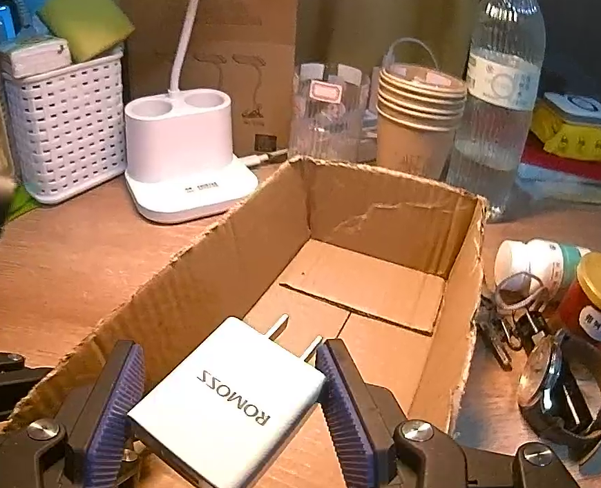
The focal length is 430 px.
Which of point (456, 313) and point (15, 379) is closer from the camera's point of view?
point (15, 379)

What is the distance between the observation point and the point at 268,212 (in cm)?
25.1

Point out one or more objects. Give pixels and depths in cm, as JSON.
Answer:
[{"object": "white ROMOSS charger", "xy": [228, 407], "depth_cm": 9.6}, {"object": "open cardboard box", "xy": [373, 268], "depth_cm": 28.9}, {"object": "wristwatch", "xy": [567, 399], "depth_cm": 19.8}]

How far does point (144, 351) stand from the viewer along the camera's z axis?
172mm

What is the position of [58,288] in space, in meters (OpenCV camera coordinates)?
(-0.159, 0.030, 0.250)

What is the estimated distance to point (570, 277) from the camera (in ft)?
0.839

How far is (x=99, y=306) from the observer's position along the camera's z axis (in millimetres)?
242

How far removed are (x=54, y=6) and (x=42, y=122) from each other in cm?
9.6

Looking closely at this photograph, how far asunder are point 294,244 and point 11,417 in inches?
8.32

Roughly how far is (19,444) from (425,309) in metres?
0.238

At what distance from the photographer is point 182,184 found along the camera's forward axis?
13.32 inches

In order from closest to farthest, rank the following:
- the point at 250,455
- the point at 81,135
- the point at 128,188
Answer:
the point at 250,455
the point at 81,135
the point at 128,188

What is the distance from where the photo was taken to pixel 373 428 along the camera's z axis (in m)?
0.082

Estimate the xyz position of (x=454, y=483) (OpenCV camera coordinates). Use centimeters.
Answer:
(3.0, 4.3, 6.5)

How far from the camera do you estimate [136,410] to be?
9.1cm

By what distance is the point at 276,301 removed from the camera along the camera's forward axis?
262mm

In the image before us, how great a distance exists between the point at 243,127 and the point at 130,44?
133 mm

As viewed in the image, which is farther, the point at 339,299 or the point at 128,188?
the point at 128,188
